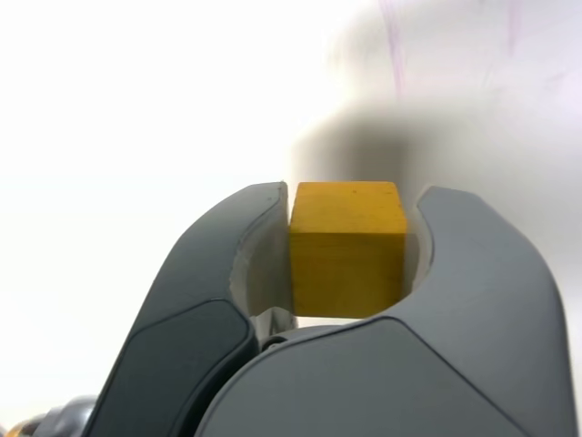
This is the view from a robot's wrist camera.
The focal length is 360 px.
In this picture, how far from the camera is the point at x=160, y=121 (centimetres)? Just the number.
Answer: 23.3
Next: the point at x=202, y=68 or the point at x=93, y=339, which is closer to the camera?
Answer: point at x=202, y=68
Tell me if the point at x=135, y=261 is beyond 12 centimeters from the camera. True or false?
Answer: true
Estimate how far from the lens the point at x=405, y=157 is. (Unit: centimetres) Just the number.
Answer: 22.7
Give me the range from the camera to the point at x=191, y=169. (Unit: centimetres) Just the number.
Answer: 24.8
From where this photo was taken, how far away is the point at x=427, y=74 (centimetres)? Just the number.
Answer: 20.1
